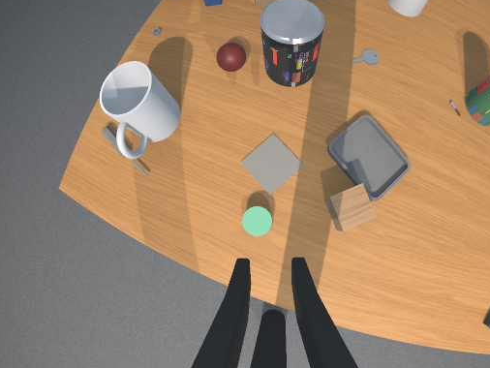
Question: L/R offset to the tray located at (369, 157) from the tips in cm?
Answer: Right 13.3 cm.

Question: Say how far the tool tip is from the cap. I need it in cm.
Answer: 20.3 cm.

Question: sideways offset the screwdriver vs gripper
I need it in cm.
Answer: Left 23.0 cm.

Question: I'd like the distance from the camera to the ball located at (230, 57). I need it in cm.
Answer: 35.3 cm.

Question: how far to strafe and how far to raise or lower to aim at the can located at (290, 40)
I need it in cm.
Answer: Right 2.4 cm, up 14.5 cm.

